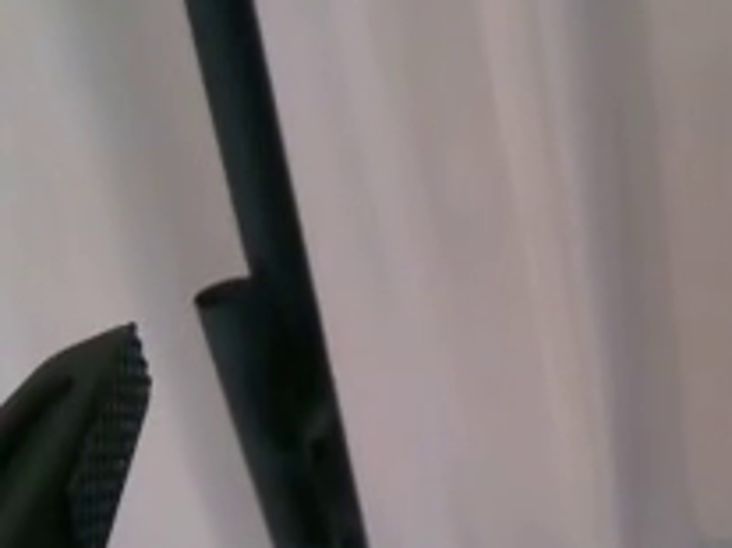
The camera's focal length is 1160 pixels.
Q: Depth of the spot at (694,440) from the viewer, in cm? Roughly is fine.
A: Roughly 116 centimetres.
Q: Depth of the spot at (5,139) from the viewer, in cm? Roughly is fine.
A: Roughly 108 centimetres.
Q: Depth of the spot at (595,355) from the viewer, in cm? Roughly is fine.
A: Roughly 110 centimetres.
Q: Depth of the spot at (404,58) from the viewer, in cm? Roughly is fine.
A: Roughly 103 centimetres.
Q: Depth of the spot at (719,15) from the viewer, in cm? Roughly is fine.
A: Roughly 99 centimetres.
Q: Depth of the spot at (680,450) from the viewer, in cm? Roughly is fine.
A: Roughly 116 centimetres.
